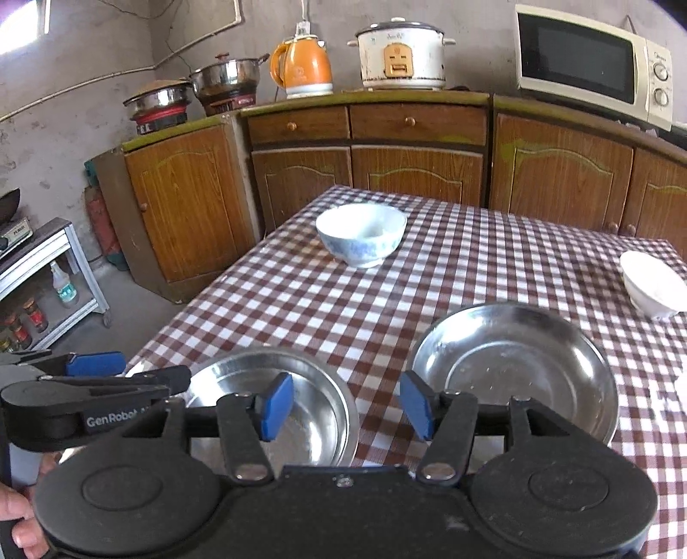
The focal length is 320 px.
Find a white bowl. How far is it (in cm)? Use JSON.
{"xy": [380, 225], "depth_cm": 48.2}
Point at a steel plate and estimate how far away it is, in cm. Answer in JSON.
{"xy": [497, 352], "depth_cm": 30.9}
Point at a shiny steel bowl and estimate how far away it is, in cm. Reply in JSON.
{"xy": [163, 97], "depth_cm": 94.0}
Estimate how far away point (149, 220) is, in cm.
96.6
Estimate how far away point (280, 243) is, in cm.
52.9
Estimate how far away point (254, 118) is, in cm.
88.6
